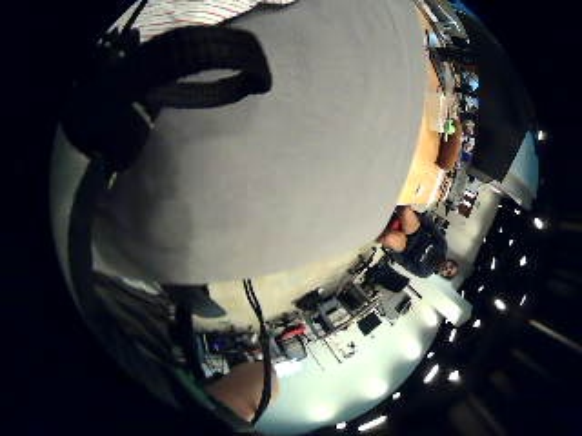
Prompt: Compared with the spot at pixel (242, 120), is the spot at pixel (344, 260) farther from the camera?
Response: yes

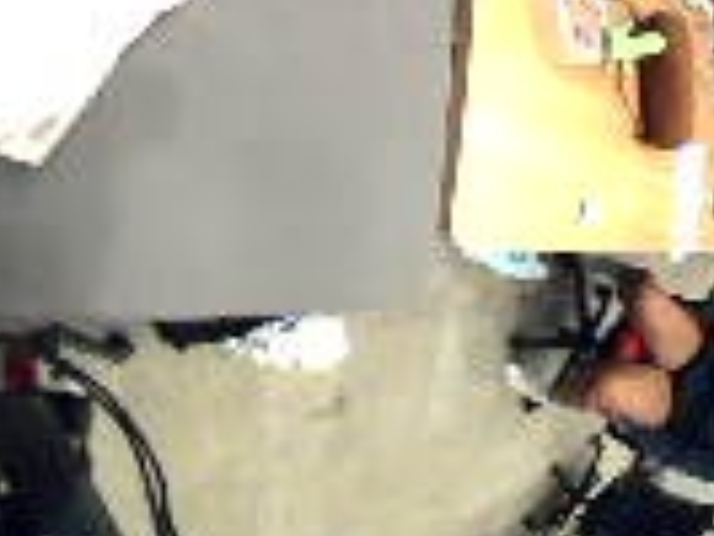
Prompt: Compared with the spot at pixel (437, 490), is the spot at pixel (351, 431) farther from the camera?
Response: no

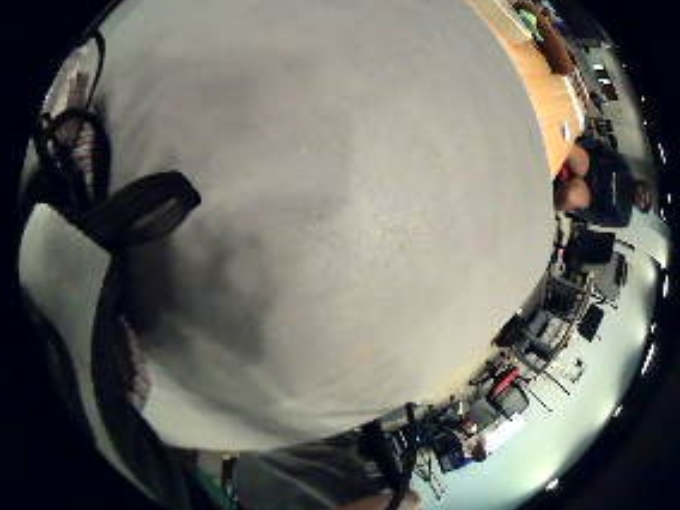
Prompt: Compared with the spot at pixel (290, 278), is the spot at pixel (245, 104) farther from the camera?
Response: no

